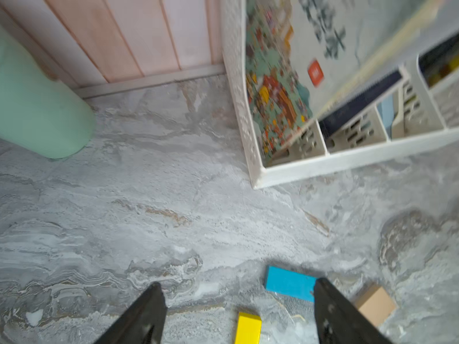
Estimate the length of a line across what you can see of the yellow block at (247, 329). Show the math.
Actual size ~ 3.1 cm
Endpoints: (236, 328), (260, 332)
Apparent size = sqrt((260 - 236)**2 + (332 - 328)**2) = 24 px
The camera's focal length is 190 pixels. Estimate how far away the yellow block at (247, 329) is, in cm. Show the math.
Depth = focal length * actual size / apparent size = 190 * 3.1 / 24 = 24.5 cm
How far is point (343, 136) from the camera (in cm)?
30.9
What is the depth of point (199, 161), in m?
0.315
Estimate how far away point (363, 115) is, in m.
0.266
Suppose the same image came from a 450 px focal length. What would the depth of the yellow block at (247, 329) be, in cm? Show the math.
Depth = focal length * actual size / apparent size = 450 * 3.1 / 24 = 58.1 cm
